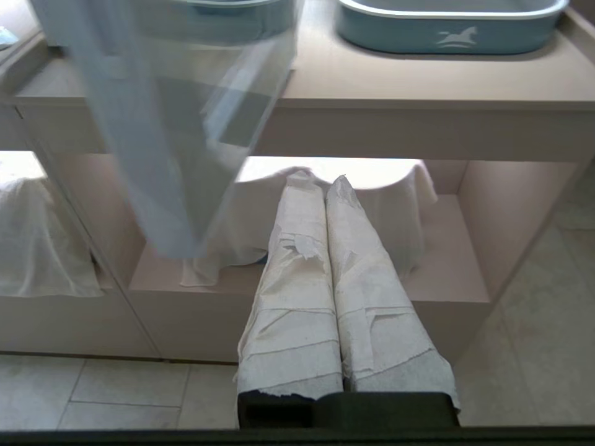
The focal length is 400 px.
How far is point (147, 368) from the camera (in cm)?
121.3
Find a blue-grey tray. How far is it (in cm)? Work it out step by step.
Location: (447, 28)
Opposite edges: (336, 27), (555, 27)
Size in pixels = 555 - 336 = 219 px
Real size ≈ 32.6 cm
Depth = focal length × real size / size in pixels = 400 × 32.6 / 219 = 59.5 cm
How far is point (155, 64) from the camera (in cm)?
21.8
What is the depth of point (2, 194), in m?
0.877
